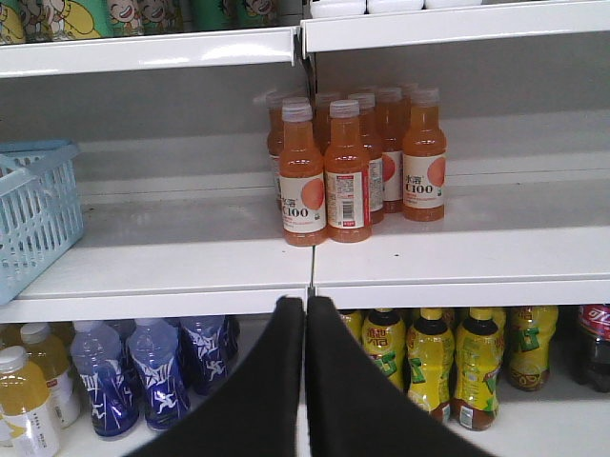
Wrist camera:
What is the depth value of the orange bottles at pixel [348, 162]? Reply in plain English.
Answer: Measured from the camera, the orange bottles at pixel [348, 162] are 634 millimetres away.
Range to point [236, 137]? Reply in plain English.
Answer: Measured from the camera, point [236, 137] is 860 millimetres away.
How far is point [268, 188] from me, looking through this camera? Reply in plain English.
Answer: The depth at point [268, 188] is 886 millimetres.
